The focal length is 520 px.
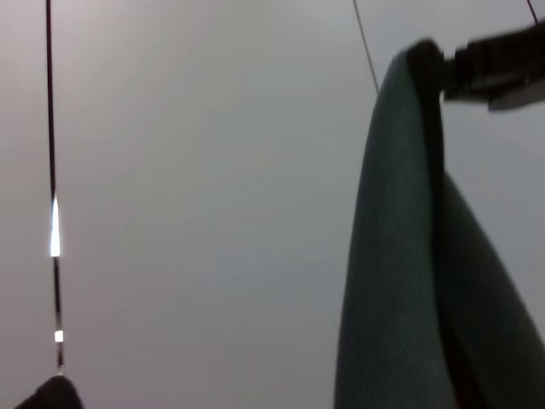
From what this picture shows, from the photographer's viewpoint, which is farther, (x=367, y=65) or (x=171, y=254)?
(x=367, y=65)

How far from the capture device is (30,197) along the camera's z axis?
43.2 cm

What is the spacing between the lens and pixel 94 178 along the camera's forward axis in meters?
0.453

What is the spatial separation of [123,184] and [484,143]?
42.8cm

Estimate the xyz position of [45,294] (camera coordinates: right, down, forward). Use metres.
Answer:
(-0.174, 0.069, 0.412)

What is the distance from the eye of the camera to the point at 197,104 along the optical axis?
1.646 ft

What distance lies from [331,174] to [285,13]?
0.191 m

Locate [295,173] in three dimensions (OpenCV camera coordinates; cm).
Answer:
(2.9, -3.3, 51.2)

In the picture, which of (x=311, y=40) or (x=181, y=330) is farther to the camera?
(x=311, y=40)

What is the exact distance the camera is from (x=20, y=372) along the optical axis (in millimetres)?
387

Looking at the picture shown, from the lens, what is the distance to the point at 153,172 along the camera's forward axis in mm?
469

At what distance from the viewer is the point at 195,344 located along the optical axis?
0.434 metres

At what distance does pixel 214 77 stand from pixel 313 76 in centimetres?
11.1

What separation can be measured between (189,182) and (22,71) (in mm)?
176

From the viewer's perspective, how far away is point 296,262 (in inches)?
19.08

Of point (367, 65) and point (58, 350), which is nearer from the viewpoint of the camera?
point (58, 350)

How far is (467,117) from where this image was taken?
2.087 feet
